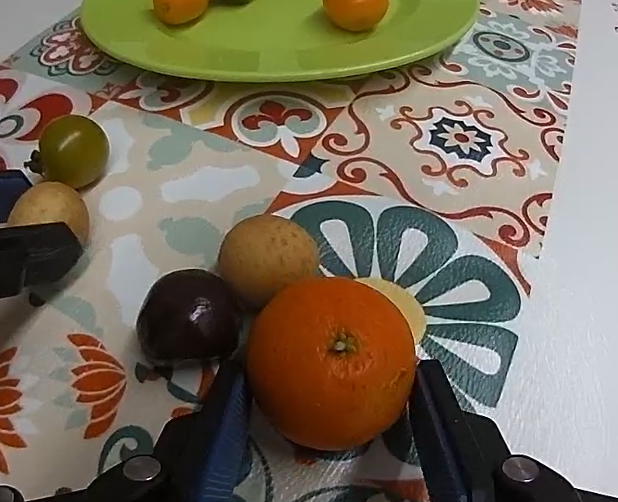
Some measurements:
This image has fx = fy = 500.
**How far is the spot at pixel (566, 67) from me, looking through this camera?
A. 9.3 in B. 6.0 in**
A. 9.3 in

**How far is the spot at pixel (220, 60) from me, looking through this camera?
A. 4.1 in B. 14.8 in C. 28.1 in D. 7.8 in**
D. 7.8 in

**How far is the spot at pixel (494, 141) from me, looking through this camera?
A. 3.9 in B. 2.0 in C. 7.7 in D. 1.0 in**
C. 7.7 in

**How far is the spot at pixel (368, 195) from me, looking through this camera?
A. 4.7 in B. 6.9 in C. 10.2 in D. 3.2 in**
B. 6.9 in

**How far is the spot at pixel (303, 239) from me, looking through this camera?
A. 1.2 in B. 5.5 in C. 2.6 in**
B. 5.5 in

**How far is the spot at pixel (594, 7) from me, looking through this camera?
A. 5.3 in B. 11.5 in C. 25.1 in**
B. 11.5 in

